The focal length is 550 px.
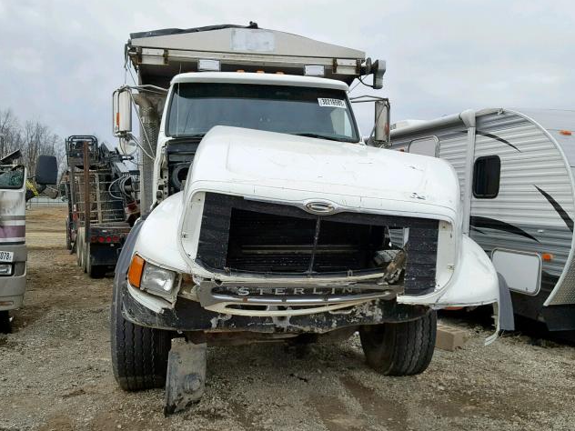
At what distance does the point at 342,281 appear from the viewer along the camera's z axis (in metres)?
3.40

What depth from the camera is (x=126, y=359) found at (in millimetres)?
3986

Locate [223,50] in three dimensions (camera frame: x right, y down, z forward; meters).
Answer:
(-0.75, -1.94, 6.42)

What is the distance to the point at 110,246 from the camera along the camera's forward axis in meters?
9.43

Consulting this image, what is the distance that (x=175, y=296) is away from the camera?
3233mm

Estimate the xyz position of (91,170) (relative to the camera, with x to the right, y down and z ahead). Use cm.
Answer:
(-399, -92, 1114)

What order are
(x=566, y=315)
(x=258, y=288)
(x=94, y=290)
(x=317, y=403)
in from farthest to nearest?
(x=94, y=290) → (x=566, y=315) → (x=317, y=403) → (x=258, y=288)

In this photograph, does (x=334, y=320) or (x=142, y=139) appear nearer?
(x=334, y=320)

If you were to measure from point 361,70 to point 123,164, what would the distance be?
709 centimetres

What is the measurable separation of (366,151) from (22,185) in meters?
3.73

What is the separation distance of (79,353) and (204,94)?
9.26ft

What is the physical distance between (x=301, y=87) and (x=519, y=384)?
11.3 ft

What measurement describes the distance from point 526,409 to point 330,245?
209cm

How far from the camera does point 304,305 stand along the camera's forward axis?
3343 mm

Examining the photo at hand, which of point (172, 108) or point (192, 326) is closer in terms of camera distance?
point (192, 326)

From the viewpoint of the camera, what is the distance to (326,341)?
429 centimetres

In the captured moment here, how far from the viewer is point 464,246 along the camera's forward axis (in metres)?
3.90

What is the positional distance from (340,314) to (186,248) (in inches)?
43.9

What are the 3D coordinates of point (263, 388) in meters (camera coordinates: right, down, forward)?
(-0.20, 1.41, 4.45)

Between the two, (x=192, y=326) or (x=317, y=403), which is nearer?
(x=192, y=326)

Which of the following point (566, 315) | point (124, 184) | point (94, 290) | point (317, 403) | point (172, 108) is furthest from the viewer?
point (124, 184)

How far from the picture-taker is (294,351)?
5424mm

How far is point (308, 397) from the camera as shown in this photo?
4.31m
